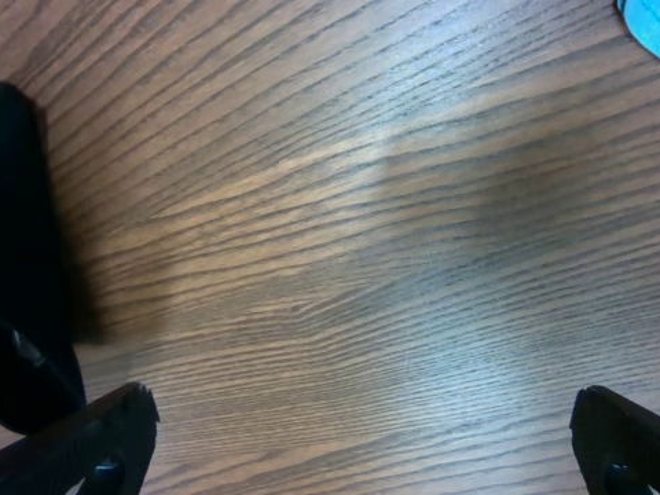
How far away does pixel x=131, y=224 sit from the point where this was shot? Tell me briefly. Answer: Seen from the camera, pixel x=131, y=224 lies at a depth of 26.2 cm.
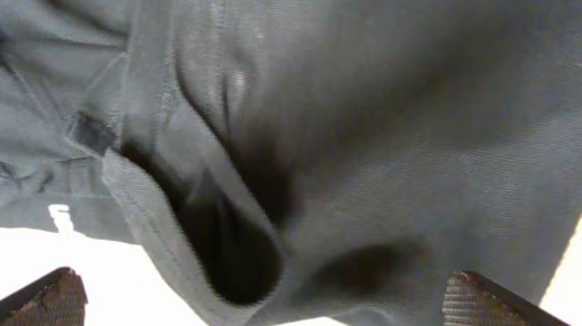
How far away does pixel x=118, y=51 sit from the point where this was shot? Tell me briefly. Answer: Seen from the camera, pixel x=118, y=51 lies at a depth of 18.0 cm.
